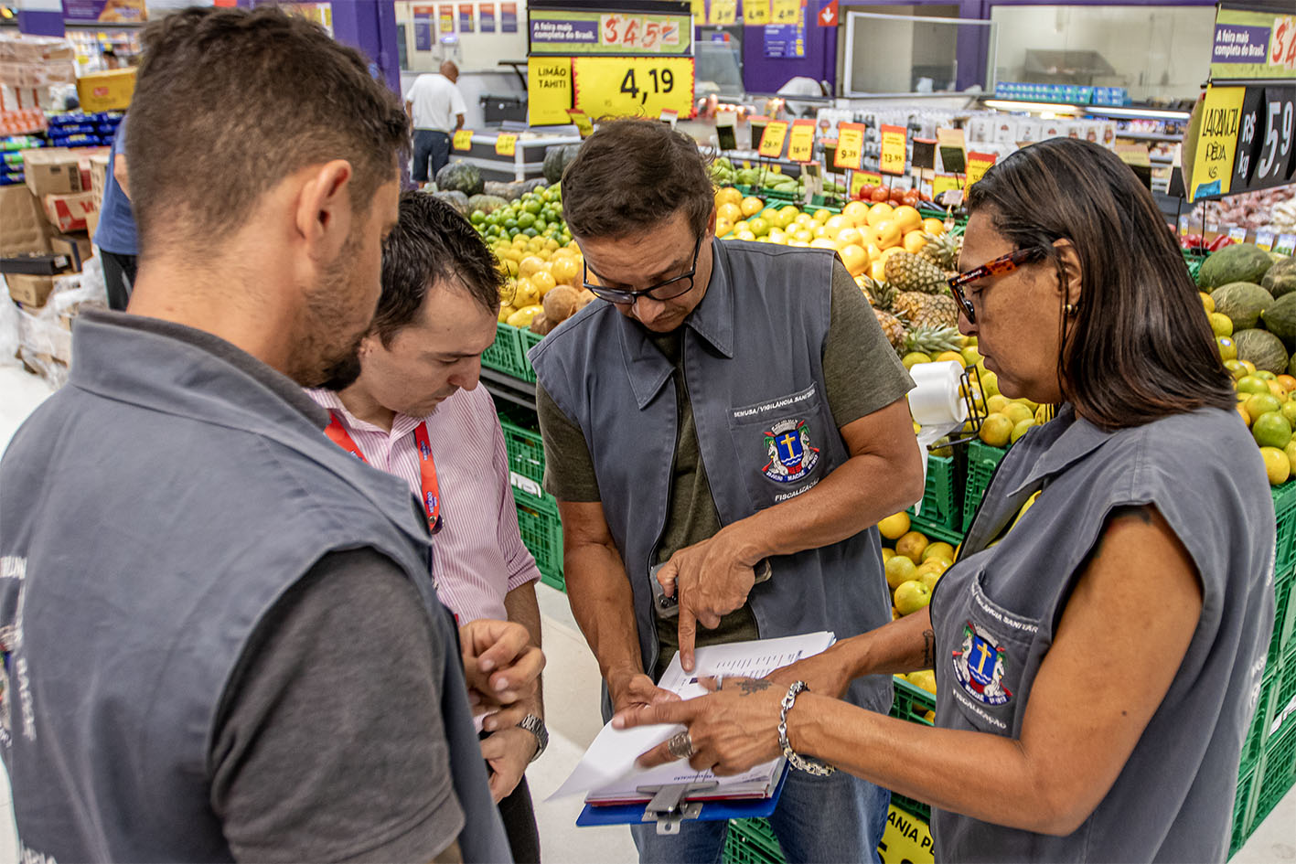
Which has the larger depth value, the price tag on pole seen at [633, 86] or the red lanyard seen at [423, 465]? price tag on pole
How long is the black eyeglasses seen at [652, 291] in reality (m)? 0.13
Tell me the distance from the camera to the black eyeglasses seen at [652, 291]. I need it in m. 1.69
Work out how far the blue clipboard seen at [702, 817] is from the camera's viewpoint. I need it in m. 1.49
